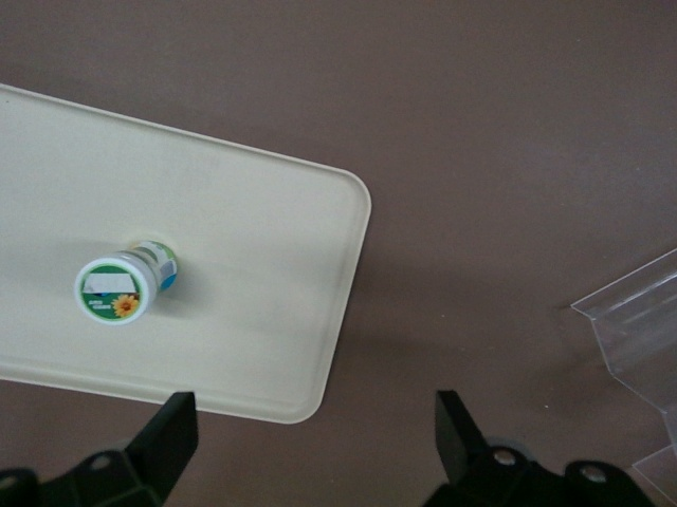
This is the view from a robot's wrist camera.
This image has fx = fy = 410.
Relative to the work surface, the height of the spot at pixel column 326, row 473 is 0 mm.
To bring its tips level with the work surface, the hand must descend 256 mm.
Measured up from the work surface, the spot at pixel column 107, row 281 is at 87 mm.
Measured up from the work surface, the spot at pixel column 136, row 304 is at 87 mm.
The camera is 397 mm above the work surface.
